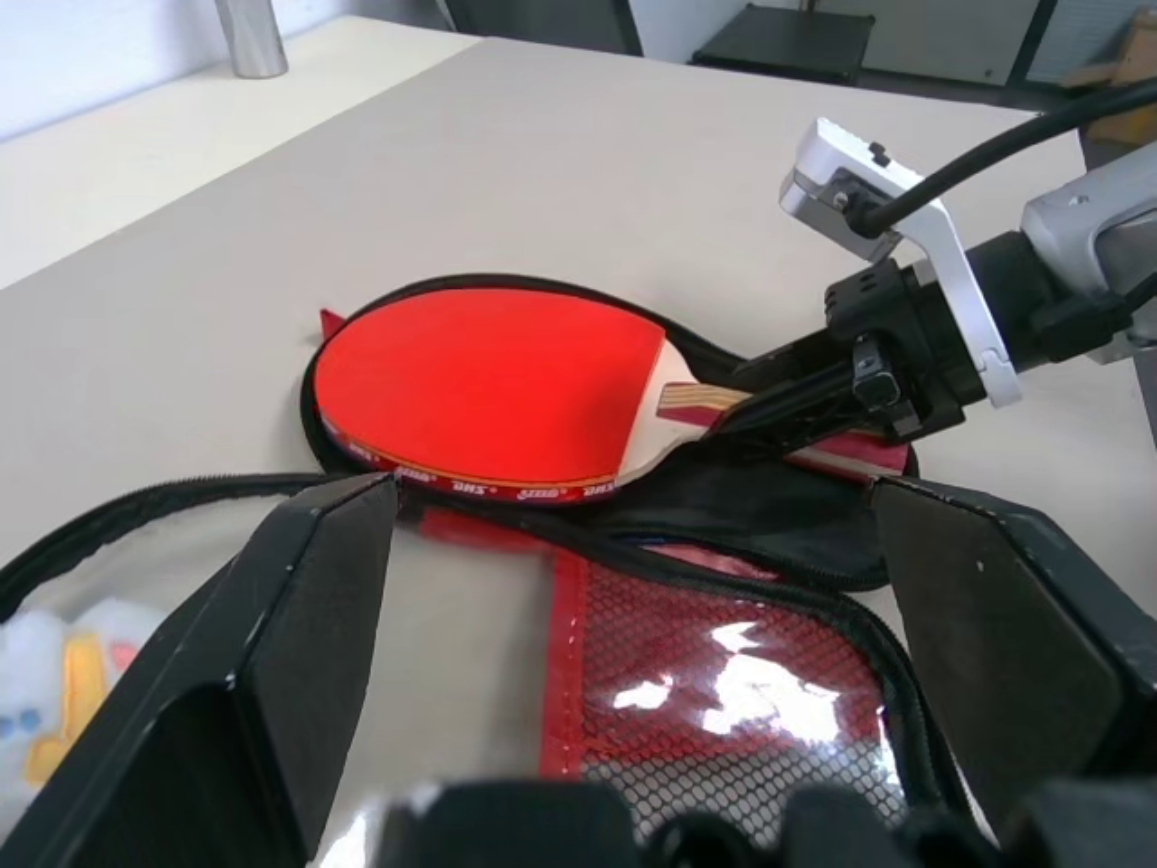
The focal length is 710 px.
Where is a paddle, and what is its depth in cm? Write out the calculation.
Location: (489, 389)
Endpoints: (315, 376), (722, 413)
Apparent span = sqrt((722 - 315)^2 + (413 - 376)^2) = 409 px
True span: about 16.5 cm
Distance = focal length * true span / apparent span = 710 * 16.5 / 409 = 28.6 cm
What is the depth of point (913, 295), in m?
0.23
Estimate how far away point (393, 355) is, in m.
0.31
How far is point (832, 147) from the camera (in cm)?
22.6
